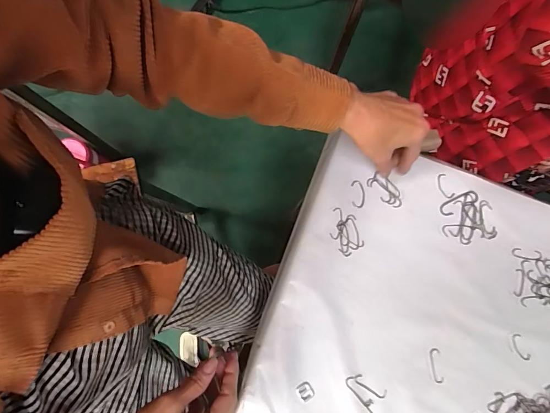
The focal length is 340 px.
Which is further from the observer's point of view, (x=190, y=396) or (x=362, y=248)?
(x=362, y=248)

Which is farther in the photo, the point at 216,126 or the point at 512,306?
the point at 216,126

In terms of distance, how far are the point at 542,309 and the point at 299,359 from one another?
1.036 ft

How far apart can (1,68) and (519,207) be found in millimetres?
548

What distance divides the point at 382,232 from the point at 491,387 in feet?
0.741

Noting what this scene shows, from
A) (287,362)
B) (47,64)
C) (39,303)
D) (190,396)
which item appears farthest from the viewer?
(287,362)

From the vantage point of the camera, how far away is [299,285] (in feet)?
1.382

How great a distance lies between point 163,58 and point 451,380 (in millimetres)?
472

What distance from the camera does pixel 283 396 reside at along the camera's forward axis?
0.403 meters

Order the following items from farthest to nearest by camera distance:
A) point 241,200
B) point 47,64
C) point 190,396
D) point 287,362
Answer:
1. point 241,200
2. point 287,362
3. point 190,396
4. point 47,64

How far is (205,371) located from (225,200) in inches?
36.50

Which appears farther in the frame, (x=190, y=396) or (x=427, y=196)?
(x=427, y=196)

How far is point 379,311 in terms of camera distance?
42.1 centimetres

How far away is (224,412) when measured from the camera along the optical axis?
1.018ft

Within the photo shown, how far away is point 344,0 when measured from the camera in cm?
141.8

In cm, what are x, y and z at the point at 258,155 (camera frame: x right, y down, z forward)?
(-6.2, -18.9, 126.9)

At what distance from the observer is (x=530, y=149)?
521 millimetres

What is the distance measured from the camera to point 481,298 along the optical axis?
429mm

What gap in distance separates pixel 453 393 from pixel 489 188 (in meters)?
0.262

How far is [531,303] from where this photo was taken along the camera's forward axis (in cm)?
43.1

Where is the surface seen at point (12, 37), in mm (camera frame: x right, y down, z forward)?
(-138, -89, 178)

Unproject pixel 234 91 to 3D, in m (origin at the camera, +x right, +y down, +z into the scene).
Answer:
(-0.036, -0.101, 0.298)

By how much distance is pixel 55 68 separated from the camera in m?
0.208
